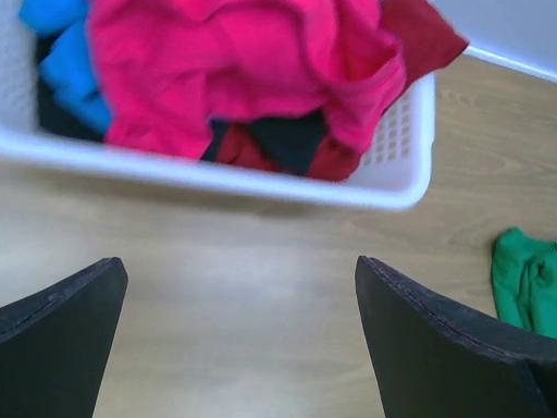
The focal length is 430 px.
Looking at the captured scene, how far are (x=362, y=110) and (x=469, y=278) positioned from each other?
0.973ft

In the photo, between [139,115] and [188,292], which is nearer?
[139,115]

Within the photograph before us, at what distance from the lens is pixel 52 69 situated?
0.968 ft

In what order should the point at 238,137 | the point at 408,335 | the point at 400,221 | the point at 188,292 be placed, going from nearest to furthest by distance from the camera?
1. the point at 408,335
2. the point at 238,137
3. the point at 188,292
4. the point at 400,221

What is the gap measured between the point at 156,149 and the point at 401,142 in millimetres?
214

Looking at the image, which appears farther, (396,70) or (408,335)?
(396,70)

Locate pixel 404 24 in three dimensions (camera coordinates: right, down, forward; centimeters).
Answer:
(10.8, -15.9, 37.5)

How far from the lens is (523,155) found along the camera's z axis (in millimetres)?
587

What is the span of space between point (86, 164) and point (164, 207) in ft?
0.408

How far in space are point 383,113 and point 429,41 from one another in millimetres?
68

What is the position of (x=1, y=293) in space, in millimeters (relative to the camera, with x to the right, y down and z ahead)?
(-212, 64, 310)

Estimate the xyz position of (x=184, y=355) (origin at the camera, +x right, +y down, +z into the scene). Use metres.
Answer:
(-0.081, 0.126, 0.360)

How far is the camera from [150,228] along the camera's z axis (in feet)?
1.198

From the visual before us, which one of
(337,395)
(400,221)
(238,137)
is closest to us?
(238,137)

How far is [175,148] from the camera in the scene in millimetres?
301

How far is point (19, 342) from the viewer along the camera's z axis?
0.266 ft

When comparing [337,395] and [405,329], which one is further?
[337,395]

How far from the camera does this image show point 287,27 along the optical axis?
267mm

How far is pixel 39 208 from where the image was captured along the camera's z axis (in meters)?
0.331

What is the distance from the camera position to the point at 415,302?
0.333 feet

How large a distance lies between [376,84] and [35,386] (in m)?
0.266

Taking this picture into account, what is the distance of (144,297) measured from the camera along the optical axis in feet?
1.160

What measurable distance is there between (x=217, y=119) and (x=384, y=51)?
127mm
